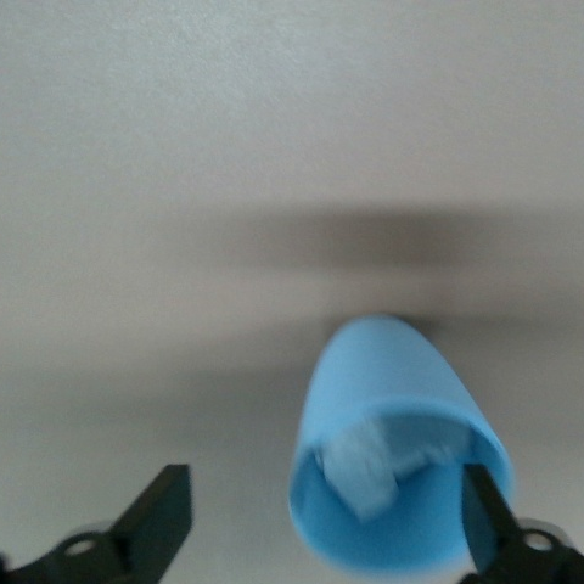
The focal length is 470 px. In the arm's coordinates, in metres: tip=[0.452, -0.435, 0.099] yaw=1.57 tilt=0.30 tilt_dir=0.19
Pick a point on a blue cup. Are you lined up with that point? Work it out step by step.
Blue cup: at (392, 426)
Spot straight below the gripper: (326, 372)
Offset right in the image ~ 0.027 m
Offset up in the image ~ -0.002 m
Image right, in the arm's axes = (cos(yaw), sin(yaw)) = (cos(1.57), sin(1.57)) = (0.001, 1.000)
Image up, in the arm's axes = (-sin(yaw), cos(yaw)) = (-1.000, 0.001)
Move = offset right * image right + offset up * image up = 0.027 * (0.001, 1.000) + (-0.002) * (-1.000, 0.001) = (0.002, 0.027) m
New position = tip + move = (0.452, -0.435) + (0.002, 0.027) = (0.454, -0.408) m
Length of the move = sqrt(0.002**2 + 0.027**2) = 0.027 m
Lined up (within 0.02 m)? 0.027 >= 0.02, so no
